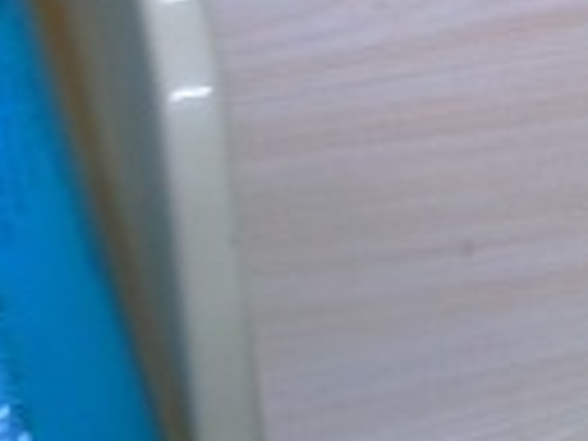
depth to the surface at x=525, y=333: 34.9 centimetres
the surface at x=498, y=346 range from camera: 34.6 centimetres
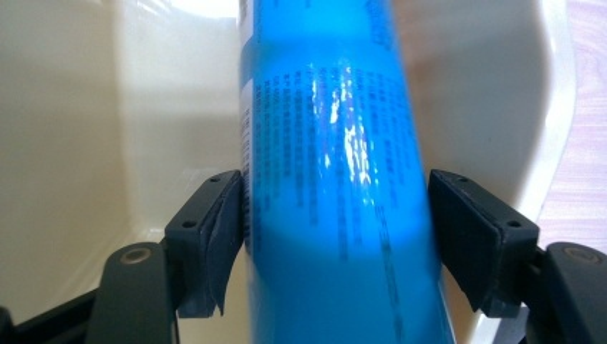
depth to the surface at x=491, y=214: 6.9 centimetres
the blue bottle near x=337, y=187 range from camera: 7.0 centimetres
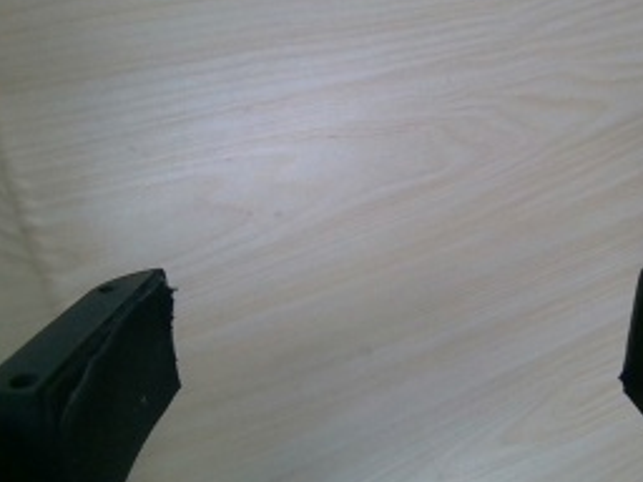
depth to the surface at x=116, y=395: 7.8 centimetres
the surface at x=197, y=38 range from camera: 27.6 centimetres
